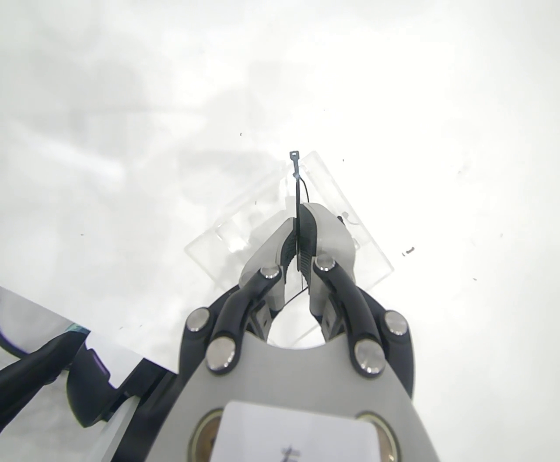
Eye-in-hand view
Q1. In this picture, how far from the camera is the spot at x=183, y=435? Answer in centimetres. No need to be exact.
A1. 4 centimetres.

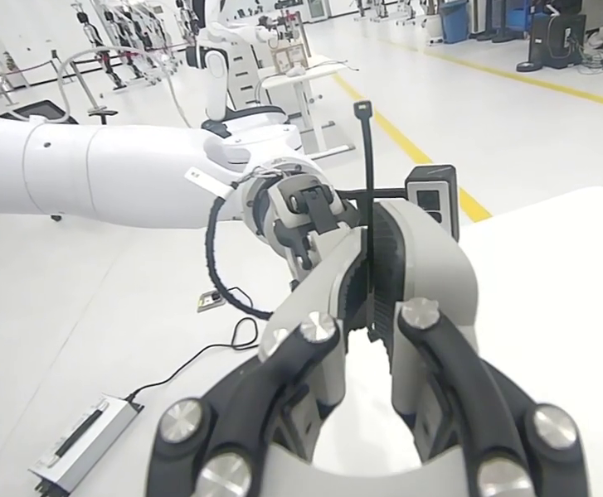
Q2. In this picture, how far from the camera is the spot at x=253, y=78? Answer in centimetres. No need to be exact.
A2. 313 centimetres.

